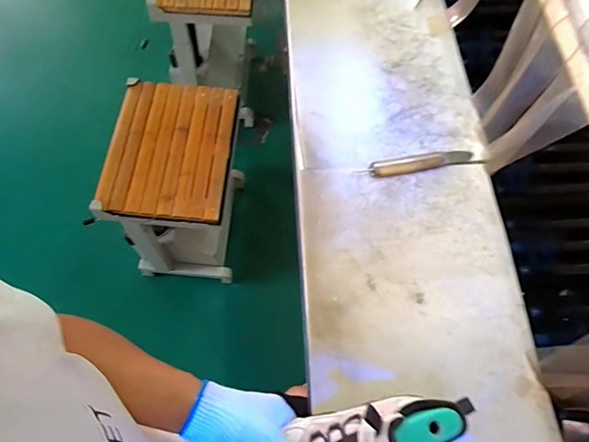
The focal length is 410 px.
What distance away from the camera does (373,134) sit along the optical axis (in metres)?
0.69

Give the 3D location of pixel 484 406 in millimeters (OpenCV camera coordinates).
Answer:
(236, 231, 524)

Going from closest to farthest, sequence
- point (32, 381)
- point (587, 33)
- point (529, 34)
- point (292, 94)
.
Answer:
point (32, 381)
point (587, 33)
point (529, 34)
point (292, 94)

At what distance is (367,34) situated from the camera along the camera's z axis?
77.1 cm

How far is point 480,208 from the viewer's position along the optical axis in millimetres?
634

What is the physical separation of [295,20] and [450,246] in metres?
0.50

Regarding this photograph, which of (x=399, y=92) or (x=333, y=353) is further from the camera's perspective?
(x=399, y=92)

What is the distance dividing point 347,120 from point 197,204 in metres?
0.39

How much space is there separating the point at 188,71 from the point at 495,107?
97.3 cm

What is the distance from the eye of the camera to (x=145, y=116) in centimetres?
97.9

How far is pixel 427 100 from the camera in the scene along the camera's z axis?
72.0cm

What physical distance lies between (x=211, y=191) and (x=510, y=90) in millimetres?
590

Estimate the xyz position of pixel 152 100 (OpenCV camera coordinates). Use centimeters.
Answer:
(-35.6, -30.0, 99.5)

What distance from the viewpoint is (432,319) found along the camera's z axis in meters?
0.56

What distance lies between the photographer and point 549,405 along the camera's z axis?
527mm

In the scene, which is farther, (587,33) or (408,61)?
(408,61)

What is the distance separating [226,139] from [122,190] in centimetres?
27.0

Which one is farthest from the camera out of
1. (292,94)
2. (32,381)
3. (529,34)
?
(292,94)

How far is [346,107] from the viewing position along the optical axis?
0.70m

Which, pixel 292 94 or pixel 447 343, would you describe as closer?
pixel 447 343

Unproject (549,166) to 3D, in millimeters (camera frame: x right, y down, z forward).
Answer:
(440, -95, 734)

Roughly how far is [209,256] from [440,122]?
0.75 m

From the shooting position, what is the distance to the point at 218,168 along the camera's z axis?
0.94 meters
